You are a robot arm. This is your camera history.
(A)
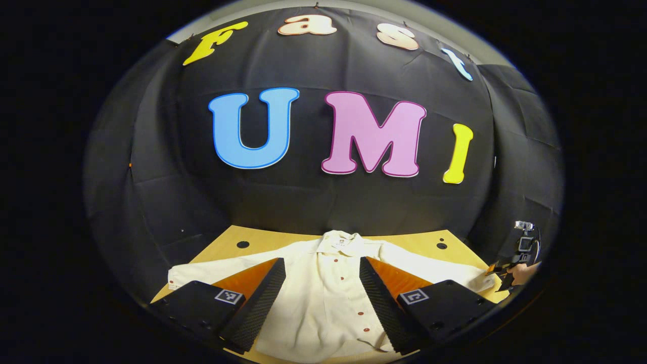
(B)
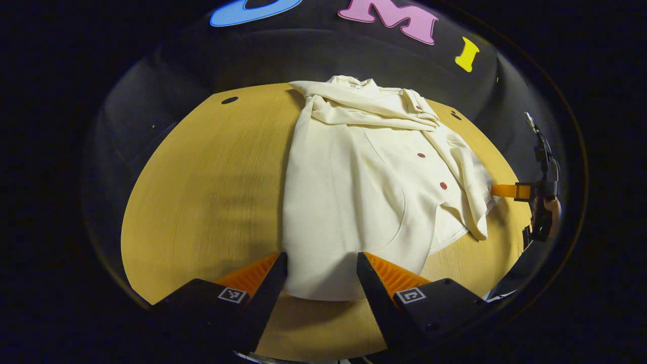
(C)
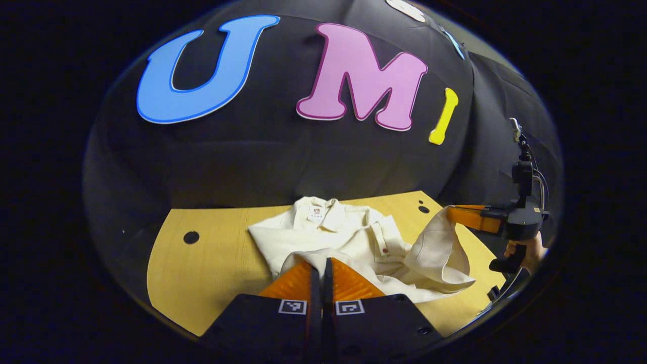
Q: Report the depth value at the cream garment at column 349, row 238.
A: 16.6 inches
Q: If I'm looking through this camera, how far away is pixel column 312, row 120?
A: 12.8 inches
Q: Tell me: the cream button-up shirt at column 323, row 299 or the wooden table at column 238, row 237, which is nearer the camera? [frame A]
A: the cream button-up shirt
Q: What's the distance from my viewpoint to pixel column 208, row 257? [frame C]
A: 11.4 inches
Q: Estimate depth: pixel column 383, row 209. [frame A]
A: 23.4 inches
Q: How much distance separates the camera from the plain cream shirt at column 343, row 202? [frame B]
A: 7.3 inches
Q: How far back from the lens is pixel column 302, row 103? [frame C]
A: 11.3 inches
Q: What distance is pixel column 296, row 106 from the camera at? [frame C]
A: 11.4 inches
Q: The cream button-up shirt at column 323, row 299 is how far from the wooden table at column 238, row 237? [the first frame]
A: 18.6 inches
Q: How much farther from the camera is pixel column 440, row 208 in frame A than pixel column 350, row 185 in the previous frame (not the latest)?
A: 15.4 inches
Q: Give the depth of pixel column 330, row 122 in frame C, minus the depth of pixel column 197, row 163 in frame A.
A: -6.6 inches
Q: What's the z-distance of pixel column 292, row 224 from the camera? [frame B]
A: 6.4 inches
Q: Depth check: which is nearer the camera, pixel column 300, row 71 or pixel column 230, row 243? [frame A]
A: pixel column 300, row 71
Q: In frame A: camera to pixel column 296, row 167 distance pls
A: 20.8 inches
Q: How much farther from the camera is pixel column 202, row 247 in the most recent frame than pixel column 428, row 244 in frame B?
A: 6.4 inches
